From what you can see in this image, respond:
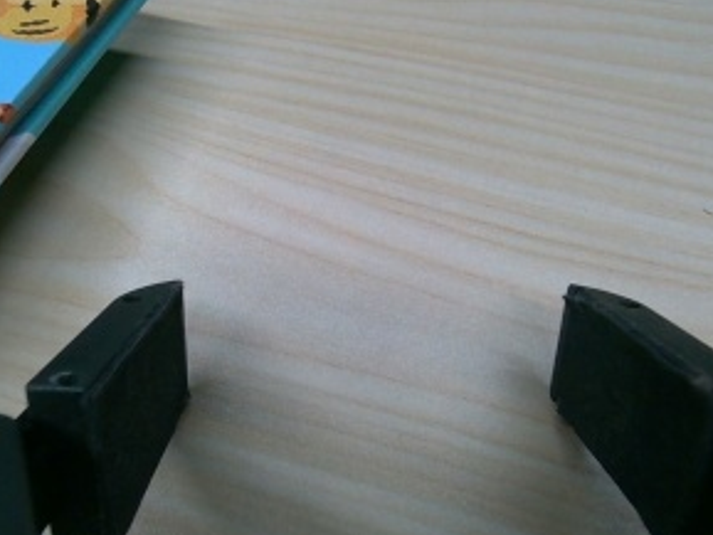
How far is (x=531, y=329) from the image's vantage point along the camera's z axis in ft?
0.369

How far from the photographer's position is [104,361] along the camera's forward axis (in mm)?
61

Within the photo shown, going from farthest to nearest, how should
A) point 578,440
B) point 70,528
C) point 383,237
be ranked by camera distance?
point 383,237 > point 578,440 > point 70,528

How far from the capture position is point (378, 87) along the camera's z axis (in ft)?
0.487

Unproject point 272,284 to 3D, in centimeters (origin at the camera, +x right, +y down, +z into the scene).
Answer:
(-1.8, 0.4, 11.4)

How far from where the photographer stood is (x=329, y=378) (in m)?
0.104

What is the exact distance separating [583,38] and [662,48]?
0.022 metres

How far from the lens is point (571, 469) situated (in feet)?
0.323

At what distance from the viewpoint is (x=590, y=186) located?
134 millimetres

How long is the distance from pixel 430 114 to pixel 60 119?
0.098 metres

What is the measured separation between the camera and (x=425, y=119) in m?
0.143

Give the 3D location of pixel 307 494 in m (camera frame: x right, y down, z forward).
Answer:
(-0.009, 0.040, 0.093)

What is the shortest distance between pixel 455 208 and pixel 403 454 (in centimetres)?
5.8

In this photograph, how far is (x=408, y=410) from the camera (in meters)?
0.102

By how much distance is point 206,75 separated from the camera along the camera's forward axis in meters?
0.148

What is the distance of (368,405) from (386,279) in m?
0.028

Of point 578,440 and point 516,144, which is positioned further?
point 516,144

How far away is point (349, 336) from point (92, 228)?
0.064m

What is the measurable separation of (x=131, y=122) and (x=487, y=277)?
98 mm

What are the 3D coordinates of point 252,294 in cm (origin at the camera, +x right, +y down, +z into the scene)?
(-2.2, 0.6, 11.3)

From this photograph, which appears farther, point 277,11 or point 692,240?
point 277,11

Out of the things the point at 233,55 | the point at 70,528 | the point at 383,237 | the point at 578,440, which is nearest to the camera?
the point at 70,528

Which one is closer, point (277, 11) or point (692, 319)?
point (692, 319)
